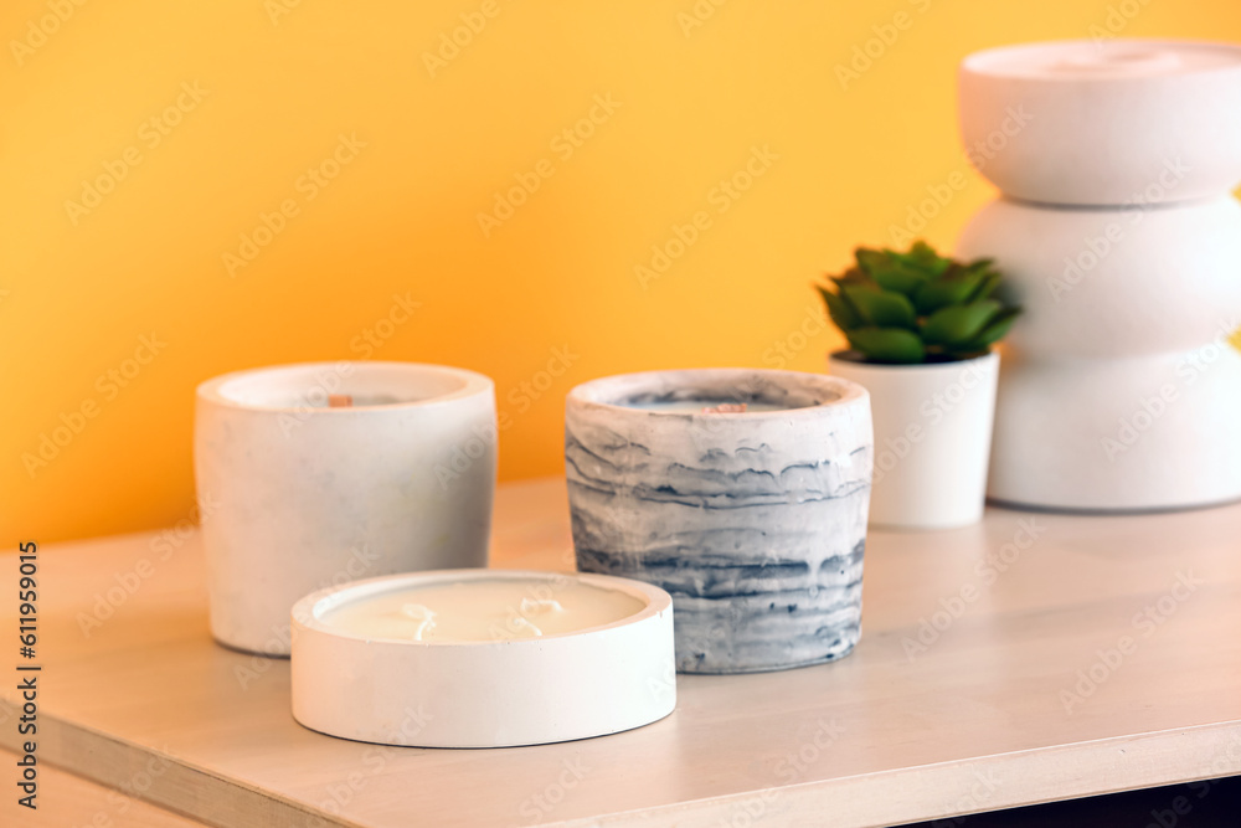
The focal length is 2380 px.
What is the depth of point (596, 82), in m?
1.019
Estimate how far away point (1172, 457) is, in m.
0.937
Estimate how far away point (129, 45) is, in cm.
90.8
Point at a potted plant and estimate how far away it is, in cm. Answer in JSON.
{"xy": [923, 378], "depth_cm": 91.3}
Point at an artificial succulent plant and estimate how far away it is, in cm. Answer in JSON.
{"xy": [917, 306], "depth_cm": 92.9}
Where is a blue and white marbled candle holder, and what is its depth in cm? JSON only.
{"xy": [729, 508], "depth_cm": 73.2}
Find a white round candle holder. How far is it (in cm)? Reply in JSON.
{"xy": [482, 670], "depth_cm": 67.4}
